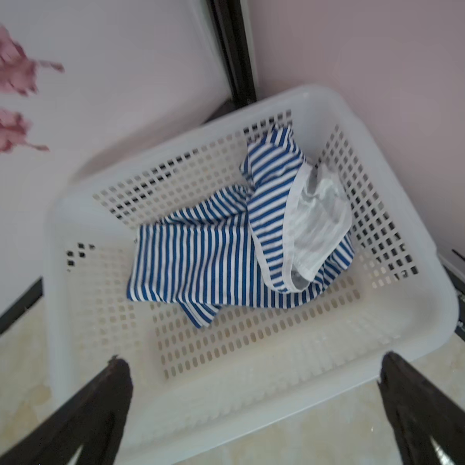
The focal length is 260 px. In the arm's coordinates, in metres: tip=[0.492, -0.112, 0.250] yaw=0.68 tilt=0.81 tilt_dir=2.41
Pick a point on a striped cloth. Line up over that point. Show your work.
Striped cloth: at (205, 254)
Where the gripper would land: (289, 338)
Gap right in the picture ≈ -0.101 m
Gap up in the picture ≈ 0.091 m
Picture right, in the arm's axes = (cos(yaw), sin(yaw)) = (cos(0.68), sin(0.68)) = (0.778, 0.629)
Picture up, in the arm's axes = (-sin(yaw), cos(yaw)) = (-0.629, 0.778)
Move = gap right * picture right + gap up * picture up = -0.101 * (0.778, 0.629) + 0.091 * (-0.629, 0.778) = (-0.136, 0.007) m
Target = tip + move = (0.492, -0.112) + (-0.136, 0.007) = (0.356, -0.105) m
Distance to move = sqrt((-0.136)^2 + 0.007^2) = 0.136 m
Already lined up (within 0.02 m)? 0.136 >= 0.02, so no
